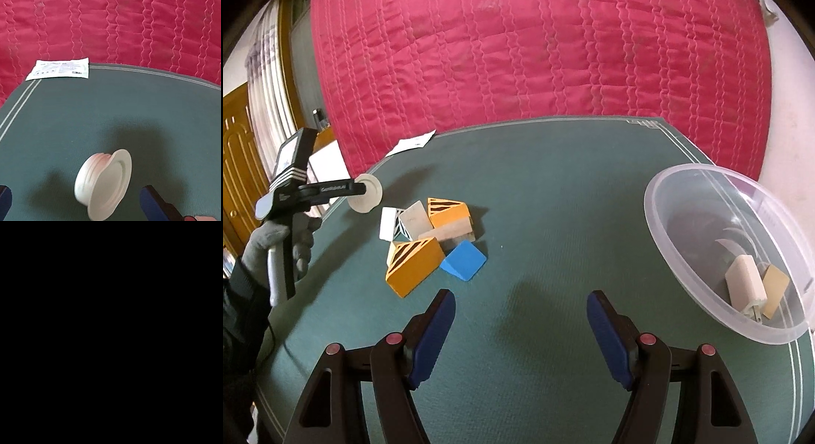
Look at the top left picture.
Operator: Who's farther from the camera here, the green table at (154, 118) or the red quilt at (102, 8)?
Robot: the red quilt
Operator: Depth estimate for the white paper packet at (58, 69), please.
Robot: 37.7 cm
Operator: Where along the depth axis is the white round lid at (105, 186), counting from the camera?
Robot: 12.0 cm
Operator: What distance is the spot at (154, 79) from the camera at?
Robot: 38.6 cm
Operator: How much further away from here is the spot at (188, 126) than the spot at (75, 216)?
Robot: 12.9 cm
